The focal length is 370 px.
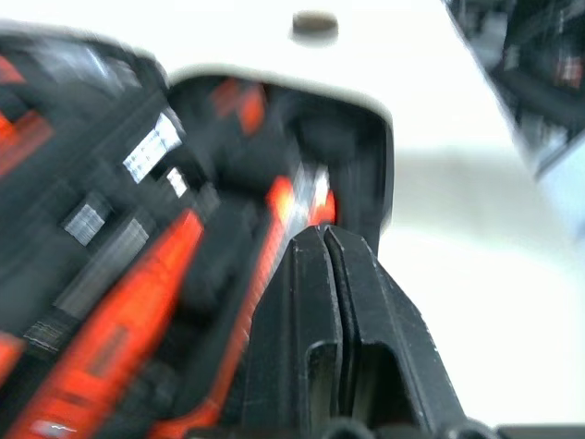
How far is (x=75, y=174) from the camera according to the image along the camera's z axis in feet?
0.483

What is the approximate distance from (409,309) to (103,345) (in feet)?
0.287

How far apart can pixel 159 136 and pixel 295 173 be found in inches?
2.73

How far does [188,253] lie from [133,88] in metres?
0.112

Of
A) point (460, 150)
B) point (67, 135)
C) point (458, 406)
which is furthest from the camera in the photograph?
point (460, 150)

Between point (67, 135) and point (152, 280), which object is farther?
point (67, 135)

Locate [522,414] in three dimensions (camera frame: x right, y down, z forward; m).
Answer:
(0.078, 0.066, 0.121)

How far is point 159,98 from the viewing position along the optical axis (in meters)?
0.195

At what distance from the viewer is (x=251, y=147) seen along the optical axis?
0.571ft

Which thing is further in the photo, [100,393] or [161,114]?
[161,114]

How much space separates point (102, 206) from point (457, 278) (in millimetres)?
151

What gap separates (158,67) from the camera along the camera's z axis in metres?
0.214

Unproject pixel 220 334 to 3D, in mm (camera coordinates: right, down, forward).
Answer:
(-23, 37, 116)

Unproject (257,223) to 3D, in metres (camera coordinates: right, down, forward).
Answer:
(-0.014, 0.002, 0.145)

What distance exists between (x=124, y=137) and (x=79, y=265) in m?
0.071

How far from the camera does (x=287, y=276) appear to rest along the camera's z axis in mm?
71

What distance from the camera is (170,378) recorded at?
0.105m

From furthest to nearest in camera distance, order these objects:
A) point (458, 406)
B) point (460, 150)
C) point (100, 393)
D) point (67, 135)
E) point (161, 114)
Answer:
point (460, 150)
point (161, 114)
point (67, 135)
point (100, 393)
point (458, 406)

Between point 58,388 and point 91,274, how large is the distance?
0.038 metres

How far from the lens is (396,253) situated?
0.542ft

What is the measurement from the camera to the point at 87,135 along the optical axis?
16.0 centimetres

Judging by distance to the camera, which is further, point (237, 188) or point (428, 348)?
point (237, 188)

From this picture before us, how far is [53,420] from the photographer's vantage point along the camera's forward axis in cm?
9.1
